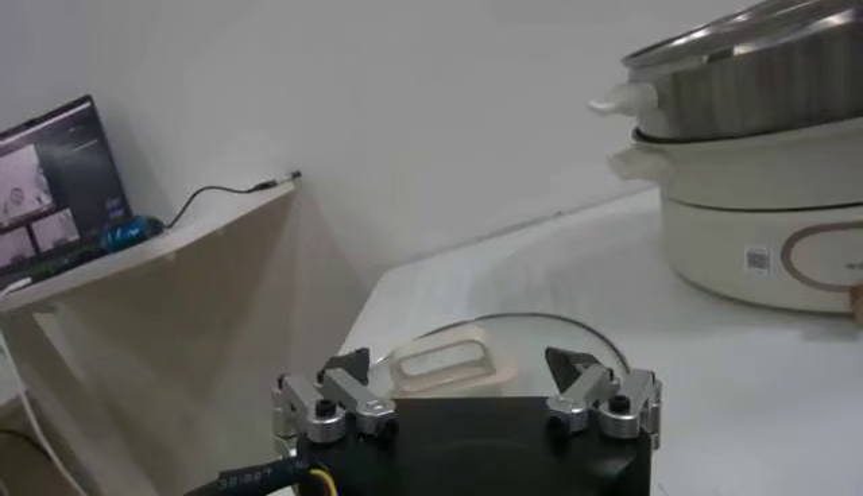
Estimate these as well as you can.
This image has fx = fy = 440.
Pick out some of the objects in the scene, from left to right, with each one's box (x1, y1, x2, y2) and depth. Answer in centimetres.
- laptop: [0, 96, 132, 286]; 80.5 cm
- metal steamer pot: [589, 0, 863, 143]; 27.3 cm
- white electric cooker: [591, 0, 863, 319]; 29.8 cm

